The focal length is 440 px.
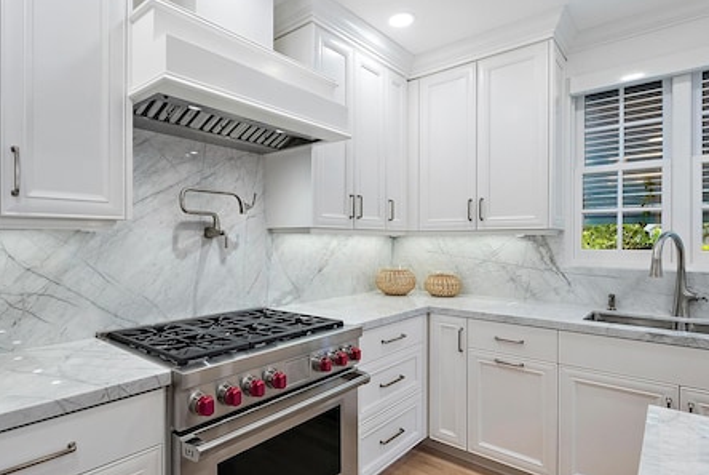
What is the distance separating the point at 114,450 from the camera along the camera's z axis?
1198mm

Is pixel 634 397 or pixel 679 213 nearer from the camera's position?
pixel 634 397

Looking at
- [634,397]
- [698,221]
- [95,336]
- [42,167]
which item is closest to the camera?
[42,167]

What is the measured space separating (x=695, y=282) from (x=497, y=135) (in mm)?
1323

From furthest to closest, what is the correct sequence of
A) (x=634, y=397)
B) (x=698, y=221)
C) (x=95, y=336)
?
1. (x=698, y=221)
2. (x=634, y=397)
3. (x=95, y=336)

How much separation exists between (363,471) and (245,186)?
159 centimetres

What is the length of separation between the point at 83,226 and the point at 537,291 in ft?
8.72

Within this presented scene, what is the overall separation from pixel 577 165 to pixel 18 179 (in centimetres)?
305

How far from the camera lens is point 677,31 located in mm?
2669

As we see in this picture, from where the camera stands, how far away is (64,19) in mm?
1353

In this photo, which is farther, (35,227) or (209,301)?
(209,301)

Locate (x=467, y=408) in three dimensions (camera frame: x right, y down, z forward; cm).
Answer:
(64, 100, 265)

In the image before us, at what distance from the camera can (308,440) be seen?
179 cm

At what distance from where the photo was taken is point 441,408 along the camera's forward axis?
273cm

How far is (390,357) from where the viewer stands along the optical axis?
2419mm

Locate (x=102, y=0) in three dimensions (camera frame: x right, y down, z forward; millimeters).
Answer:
(-864, -808, 1453)

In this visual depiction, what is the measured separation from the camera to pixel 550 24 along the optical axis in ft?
8.69

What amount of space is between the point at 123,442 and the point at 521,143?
2551 mm

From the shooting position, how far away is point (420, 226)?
3.12m

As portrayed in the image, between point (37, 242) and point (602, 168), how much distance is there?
3109mm

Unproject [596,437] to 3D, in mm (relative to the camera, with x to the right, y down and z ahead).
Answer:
(1156, 969, 2264)

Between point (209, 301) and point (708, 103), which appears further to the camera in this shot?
point (708, 103)

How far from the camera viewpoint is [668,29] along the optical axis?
106 inches
